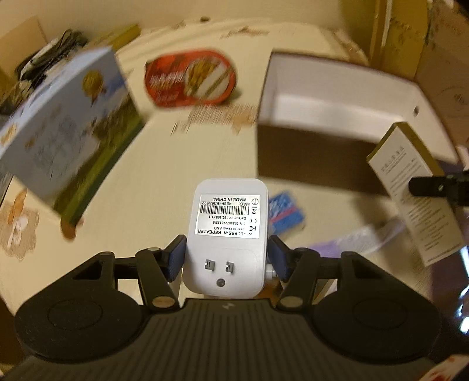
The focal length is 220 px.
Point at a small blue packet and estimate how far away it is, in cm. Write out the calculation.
Location: (285, 214)
Edges: (273, 196), (290, 229)
Size in the image = sqrt((290 - 273)**2 + (229 - 196)**2) = 37 px
True size ~ 5.0 cm
Distance from the camera = focal length * true size / size in the image = 220 * 5.0 / 37 = 29.7 cm
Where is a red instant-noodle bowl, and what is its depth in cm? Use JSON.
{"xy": [190, 77], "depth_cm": 42.9}
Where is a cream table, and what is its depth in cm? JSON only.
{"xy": [176, 164], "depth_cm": 38.3}
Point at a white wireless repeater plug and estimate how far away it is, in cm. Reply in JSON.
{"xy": [228, 231], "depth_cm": 13.6}
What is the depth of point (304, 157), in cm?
27.6
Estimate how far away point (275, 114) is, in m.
0.43
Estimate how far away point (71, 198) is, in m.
0.31
